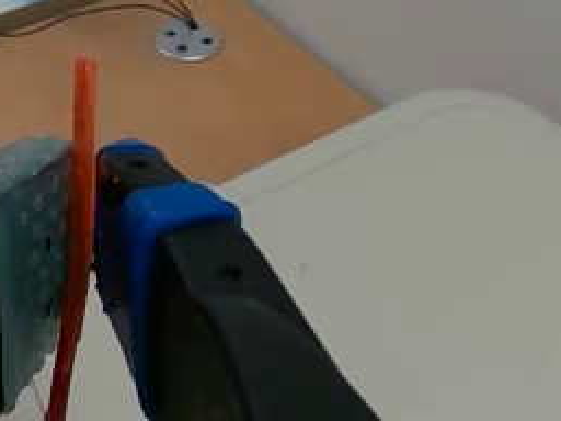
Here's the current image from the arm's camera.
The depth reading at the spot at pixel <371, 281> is 17.7 inches.
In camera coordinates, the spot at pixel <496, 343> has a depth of 17.1 inches.
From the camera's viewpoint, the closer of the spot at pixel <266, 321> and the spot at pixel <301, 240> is the spot at pixel <266, 321>.
